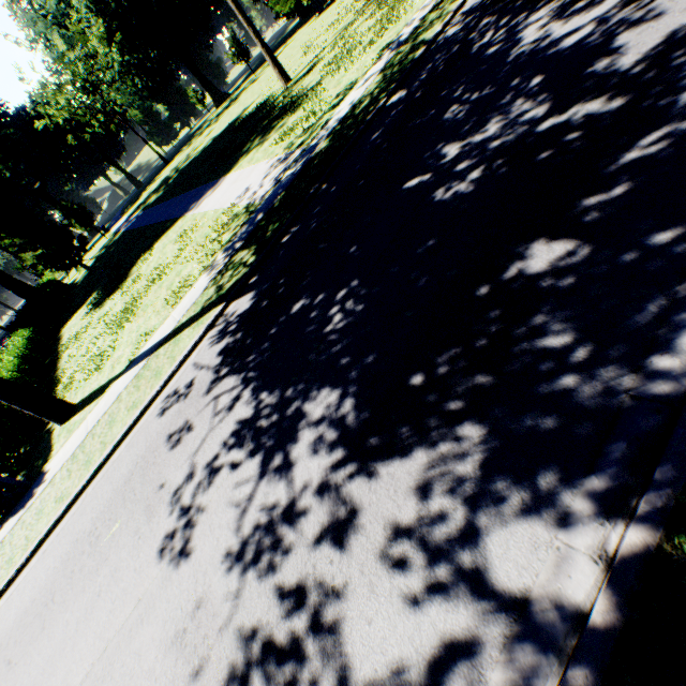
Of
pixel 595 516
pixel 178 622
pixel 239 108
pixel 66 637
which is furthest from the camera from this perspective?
pixel 239 108

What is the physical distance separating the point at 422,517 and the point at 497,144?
6121 mm

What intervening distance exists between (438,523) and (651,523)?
1.57 m

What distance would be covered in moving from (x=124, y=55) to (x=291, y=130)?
62883 mm

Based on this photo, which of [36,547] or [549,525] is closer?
[549,525]

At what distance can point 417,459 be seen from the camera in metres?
3.71

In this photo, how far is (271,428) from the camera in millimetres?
5391

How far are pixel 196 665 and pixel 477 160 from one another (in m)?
8.30

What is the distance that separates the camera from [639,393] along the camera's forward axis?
2.89 m

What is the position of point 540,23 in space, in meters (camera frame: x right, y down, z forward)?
(4.34, -7.02, 7.52)

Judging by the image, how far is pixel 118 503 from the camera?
22.7 feet

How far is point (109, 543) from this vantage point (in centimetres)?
629

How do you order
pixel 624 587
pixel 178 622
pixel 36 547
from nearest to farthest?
pixel 624 587
pixel 178 622
pixel 36 547

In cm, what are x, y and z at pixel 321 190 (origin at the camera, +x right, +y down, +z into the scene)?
(-63, -440, 988)

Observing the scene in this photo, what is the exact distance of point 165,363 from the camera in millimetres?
9250

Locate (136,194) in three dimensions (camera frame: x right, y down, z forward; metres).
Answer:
(-41.77, -30.05, 69.44)

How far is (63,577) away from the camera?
6594 millimetres

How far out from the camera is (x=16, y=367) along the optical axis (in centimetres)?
1772

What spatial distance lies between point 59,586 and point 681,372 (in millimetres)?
9947

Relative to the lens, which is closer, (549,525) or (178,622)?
(549,525)

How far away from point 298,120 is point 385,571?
19022 mm

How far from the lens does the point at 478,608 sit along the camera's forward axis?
2736mm

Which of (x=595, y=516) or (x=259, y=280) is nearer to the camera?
(x=595, y=516)
